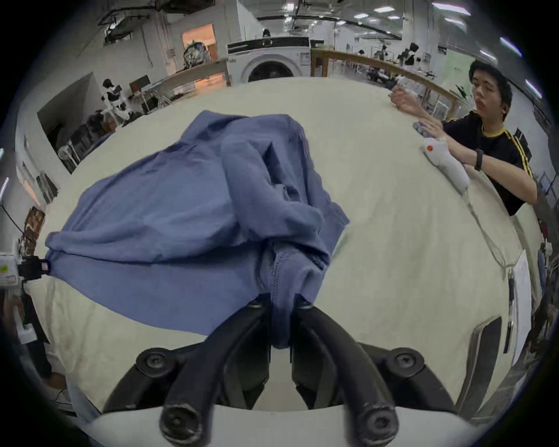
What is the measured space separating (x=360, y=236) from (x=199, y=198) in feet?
0.721

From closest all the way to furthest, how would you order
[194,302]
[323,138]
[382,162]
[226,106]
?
[194,302] < [382,162] < [323,138] < [226,106]

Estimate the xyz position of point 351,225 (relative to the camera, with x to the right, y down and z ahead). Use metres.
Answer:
(0.071, 0.002, 0.153)

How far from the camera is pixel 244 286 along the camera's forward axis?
171 mm

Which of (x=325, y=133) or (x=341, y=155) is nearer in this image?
(x=341, y=155)

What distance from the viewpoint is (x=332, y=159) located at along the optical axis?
8.24 inches

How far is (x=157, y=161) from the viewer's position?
0.891ft

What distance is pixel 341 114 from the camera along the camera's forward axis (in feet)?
0.989

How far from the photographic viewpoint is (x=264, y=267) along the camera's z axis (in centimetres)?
17.8

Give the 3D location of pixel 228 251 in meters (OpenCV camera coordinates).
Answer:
(-0.060, 0.033, 0.186)

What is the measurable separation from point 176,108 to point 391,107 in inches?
33.06

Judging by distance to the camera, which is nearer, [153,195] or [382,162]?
[382,162]

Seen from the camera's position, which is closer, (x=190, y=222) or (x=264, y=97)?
(x=190, y=222)

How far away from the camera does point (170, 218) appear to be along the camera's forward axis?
8.35 inches

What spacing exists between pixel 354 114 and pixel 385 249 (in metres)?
0.329

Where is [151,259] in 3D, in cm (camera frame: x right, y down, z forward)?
(-18.3, 5.2, 18.7)

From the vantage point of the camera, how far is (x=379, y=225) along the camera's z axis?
0.150 m

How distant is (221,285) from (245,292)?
2.9 cm

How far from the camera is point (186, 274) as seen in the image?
0.590 feet

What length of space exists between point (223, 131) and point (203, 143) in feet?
0.149

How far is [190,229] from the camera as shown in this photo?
0.656 feet

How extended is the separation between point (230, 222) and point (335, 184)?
0.439 feet

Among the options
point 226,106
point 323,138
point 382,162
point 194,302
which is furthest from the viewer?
point 226,106
